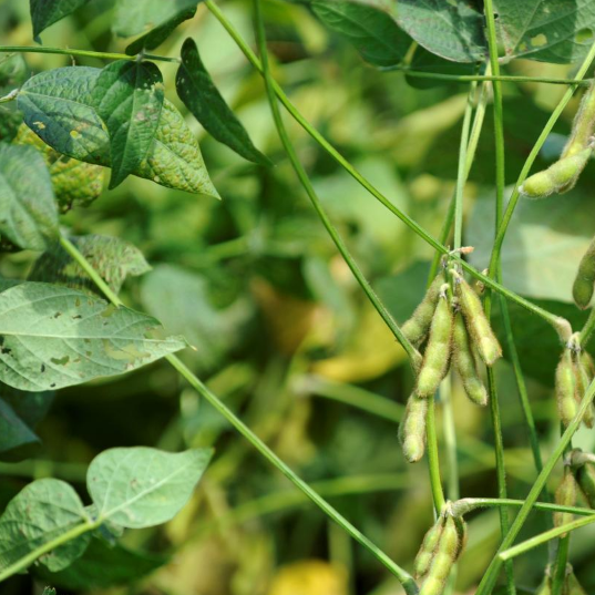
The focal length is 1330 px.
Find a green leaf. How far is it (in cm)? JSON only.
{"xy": [62, 338], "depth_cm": 55.5}
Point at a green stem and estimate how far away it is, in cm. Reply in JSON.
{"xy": [55, 52], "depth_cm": 54.8}
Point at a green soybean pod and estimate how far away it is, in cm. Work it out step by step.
Location: (437, 347)
Endpoints: (427, 397), (448, 286)
Span in the image = √((448 - 427)² + (397 - 286)²) = 113 px
True span ≈ 4.6 cm
Distance from the camera = focal length × true span / span in the image = 1330 × 4.6 / 113 = 54.1 cm
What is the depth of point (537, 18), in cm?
61.7
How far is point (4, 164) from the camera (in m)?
0.50
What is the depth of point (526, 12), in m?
0.62
